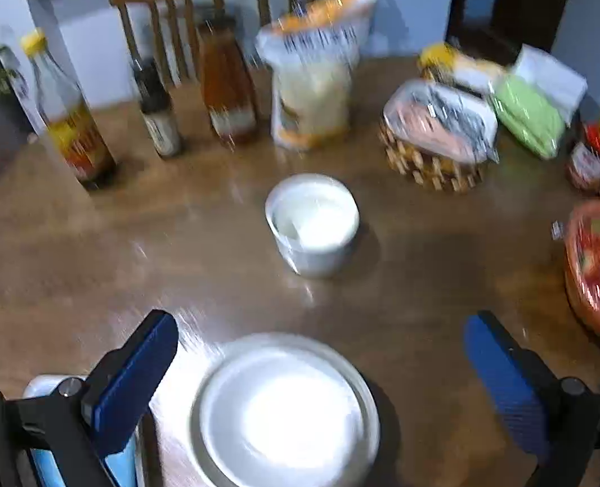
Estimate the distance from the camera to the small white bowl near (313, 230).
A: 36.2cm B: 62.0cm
A: 36.2cm
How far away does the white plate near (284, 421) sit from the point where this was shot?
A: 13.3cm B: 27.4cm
B: 27.4cm
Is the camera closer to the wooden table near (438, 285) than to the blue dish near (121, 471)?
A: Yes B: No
B: No
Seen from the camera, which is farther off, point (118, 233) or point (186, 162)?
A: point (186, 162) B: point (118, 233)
A: point (186, 162)
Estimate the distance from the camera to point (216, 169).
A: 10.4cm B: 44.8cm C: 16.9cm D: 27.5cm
B: 44.8cm
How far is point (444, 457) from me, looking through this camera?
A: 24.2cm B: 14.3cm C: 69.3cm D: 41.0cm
A: 24.2cm
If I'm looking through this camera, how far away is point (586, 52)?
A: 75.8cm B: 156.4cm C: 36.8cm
B: 156.4cm
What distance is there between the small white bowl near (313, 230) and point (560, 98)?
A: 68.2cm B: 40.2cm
B: 40.2cm
